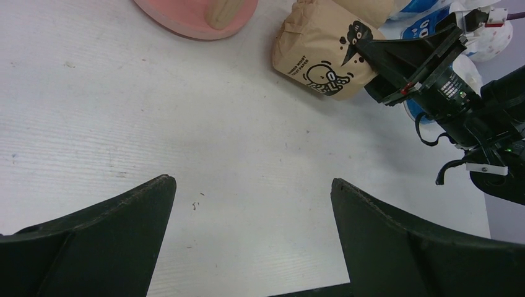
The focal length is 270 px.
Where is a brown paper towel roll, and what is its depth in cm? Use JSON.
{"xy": [316, 57], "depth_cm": 32.6}
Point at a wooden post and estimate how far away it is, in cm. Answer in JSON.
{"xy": [223, 18], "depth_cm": 30.6}
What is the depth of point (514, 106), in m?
0.30
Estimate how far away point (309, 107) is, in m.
0.42
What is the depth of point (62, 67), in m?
0.26
